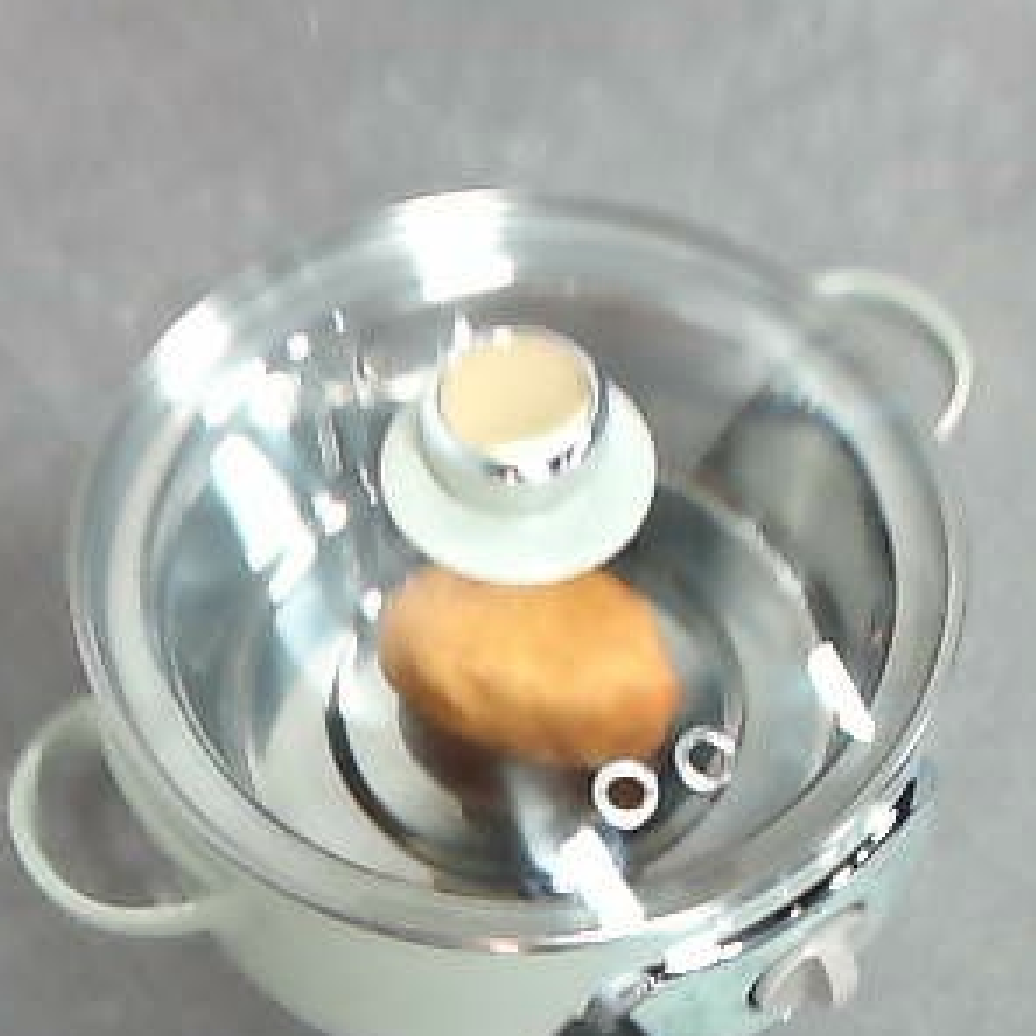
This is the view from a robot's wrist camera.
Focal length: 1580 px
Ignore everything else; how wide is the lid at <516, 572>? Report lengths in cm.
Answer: Around 23.4cm, I'd say.
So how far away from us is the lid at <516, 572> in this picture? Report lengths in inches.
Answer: It's about 15.5in away.
